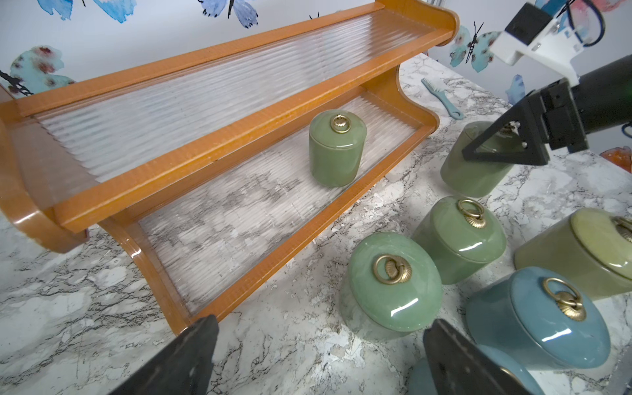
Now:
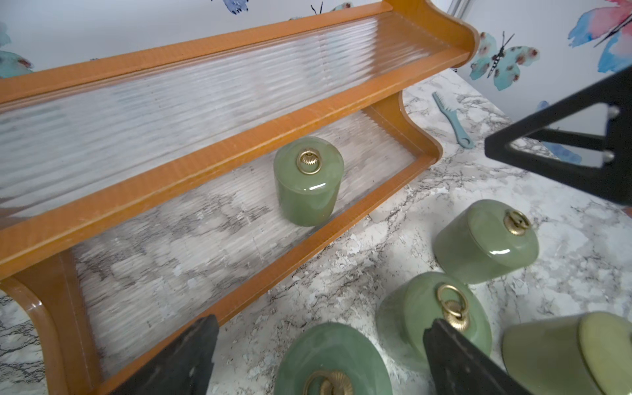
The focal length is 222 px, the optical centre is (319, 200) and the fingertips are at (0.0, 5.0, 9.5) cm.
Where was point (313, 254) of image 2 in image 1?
[346, 208]
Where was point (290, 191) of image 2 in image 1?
[326, 149]
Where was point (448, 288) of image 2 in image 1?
[466, 201]
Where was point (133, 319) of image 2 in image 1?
[205, 272]
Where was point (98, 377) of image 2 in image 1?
[189, 314]
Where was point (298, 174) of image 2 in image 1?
[332, 134]
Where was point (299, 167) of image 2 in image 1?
[333, 127]
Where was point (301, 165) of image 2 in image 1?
[334, 126]
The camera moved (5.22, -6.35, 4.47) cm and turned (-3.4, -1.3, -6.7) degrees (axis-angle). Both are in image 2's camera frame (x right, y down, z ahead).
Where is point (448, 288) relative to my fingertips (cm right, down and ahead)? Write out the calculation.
Same point in image 1: (466, 201)
Lens distortion: small, but non-square pixels can throw off triangulation
Estimated depth ≈ 18.8 cm
Right of the camera ≈ 11.0 cm
Down from the camera ≈ 6.9 cm
From the fingertips = (right, down, depth) - fingertips = (11.0, 6.9, 18.8) - (0.0, 5.0, 9.5) = (11.0, 1.9, 9.3) cm
Between the fingers? no
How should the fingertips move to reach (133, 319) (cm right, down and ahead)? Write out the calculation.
Same point in image 1: (205, 272)
Lens distortion: small
Corrected for the turn = (205, 272) rotated by (3.4, 1.3, 6.7) degrees = (206, 244)
Parallax in y = 244 - 319 = -75 px
Pixels from centre = 244 - 200 = 44 px
Depth = (focal length × move down - pixels from centre × move ahead) / parallax = (222 × (-6.35) - 44 × 4.47) / (-75) = (-1409.7 - 196.68) / (-75) = -1606.38 / (-75) = 21.4 cm
Right of the camera ≈ -18.0 cm
Down from the camera ≈ 10.7 cm
From the fingertips = (right, down, depth) - fingertips = (-18.0, 10.7, 21.4) - (0.0, 5.0, 9.5) = (-18.0, 5.7, 11.9) cm
Between the fingers? no
